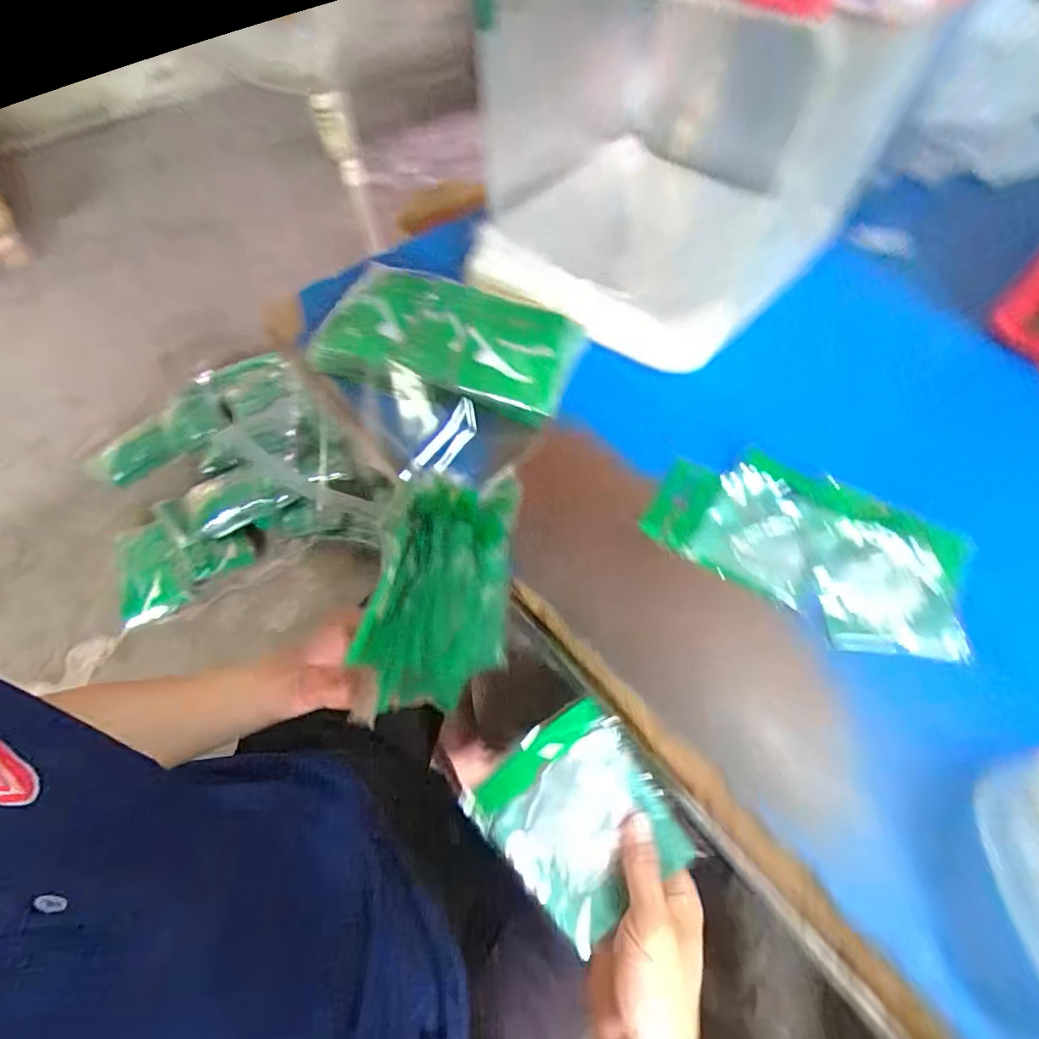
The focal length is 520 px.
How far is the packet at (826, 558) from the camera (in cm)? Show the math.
Opposite edges: (642, 514), (971, 659)
True size ≈ 32.9 cm
Size in pixels = √((971 - 642)² + (659 - 514)²) = 360 px
Depth = focal length × true size / size in pixels = 520 × 32.9 / 360 = 47.5 cm
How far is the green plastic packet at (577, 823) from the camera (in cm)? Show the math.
Opposite edges: (542, 722), (667, 877)
True size ≈ 13.5 cm
Size in pixels = √((667 - 542)² + (877 - 722)²) = 199 px
Depth = focal length × true size / size in pixels = 520 × 13.5 / 199 = 35.3 cm
